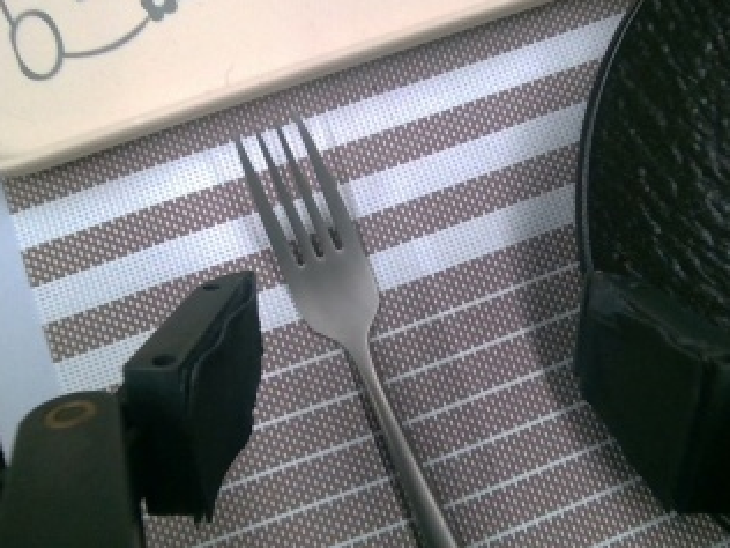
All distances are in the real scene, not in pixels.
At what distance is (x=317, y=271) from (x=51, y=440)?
0.089m

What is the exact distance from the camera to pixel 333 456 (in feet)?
0.469

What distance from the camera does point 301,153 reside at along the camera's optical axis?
0.489 feet

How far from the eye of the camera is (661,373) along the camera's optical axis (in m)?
0.074

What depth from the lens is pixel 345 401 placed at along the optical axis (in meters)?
0.144

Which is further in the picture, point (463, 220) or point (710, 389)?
point (463, 220)

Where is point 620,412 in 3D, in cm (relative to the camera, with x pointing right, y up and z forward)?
(4.3, -2.4, 8.4)

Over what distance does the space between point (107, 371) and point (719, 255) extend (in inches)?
6.88

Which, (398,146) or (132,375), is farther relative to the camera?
(398,146)

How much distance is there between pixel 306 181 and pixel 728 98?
0.123 m

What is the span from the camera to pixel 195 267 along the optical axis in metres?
0.145

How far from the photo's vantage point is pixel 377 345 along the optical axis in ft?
0.477

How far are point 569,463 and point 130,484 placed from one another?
126 millimetres

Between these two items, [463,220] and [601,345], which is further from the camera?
[463,220]

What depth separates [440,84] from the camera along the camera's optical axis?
5.96 inches

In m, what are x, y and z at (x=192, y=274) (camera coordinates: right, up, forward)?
(-0.049, 0.000, 0.145)

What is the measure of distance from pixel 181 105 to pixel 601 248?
121 mm

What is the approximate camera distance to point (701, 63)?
137 millimetres

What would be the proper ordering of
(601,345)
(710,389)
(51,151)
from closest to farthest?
1. (710,389)
2. (601,345)
3. (51,151)

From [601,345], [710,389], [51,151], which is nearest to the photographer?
[710,389]

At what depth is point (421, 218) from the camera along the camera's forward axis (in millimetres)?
148

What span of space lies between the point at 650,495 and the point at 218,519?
0.123m

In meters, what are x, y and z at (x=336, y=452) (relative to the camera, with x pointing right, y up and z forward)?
(-0.008, -0.051, 0.143)
